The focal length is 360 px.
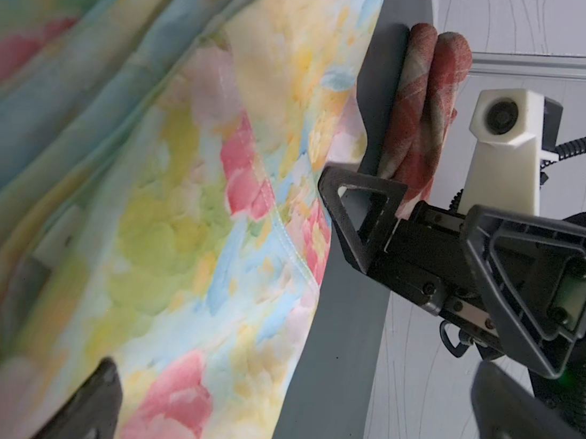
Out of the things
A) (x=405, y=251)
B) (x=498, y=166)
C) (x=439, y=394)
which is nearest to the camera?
(x=498, y=166)

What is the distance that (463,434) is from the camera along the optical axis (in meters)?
0.637

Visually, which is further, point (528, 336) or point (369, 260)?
point (369, 260)

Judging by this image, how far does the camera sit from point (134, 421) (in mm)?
126

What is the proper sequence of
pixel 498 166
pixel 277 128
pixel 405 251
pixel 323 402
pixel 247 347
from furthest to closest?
1. pixel 323 402
2. pixel 405 251
3. pixel 498 166
4. pixel 247 347
5. pixel 277 128

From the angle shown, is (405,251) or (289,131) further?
(405,251)

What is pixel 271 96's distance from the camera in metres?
0.137

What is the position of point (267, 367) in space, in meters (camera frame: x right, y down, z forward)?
(-0.013, 0.070, 0.192)

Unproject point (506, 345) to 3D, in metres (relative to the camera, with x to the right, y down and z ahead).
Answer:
(0.096, 0.052, 0.166)

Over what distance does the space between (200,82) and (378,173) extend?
271 millimetres

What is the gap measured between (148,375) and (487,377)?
101mm

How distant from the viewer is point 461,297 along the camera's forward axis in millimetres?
222

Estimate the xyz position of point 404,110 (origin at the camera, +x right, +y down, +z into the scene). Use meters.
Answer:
(0.113, -0.105, 0.356)

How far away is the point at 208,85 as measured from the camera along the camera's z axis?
0.111 m

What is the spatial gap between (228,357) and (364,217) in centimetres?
15.5

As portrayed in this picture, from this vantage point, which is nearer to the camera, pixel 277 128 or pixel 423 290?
pixel 277 128

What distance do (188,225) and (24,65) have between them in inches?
2.47

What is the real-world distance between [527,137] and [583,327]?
0.098 metres

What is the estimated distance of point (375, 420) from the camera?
679 millimetres

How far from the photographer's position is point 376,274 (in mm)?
257

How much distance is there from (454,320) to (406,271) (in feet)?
0.127

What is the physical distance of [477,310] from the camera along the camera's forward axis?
21.3cm

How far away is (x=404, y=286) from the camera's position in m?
0.239
